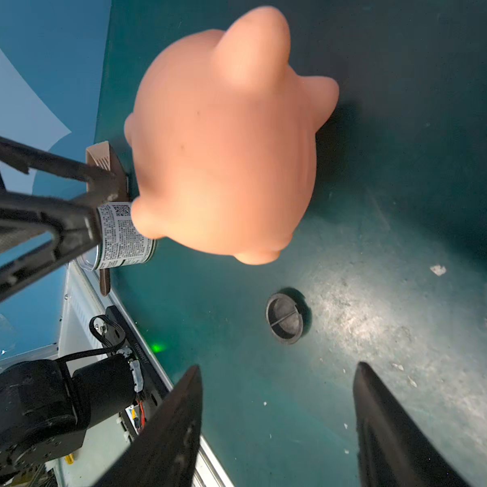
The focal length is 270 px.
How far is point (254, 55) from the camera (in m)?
0.102
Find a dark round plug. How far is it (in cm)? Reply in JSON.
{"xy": [287, 316], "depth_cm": 20.7}
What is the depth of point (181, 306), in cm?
30.0
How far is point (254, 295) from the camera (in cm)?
23.2
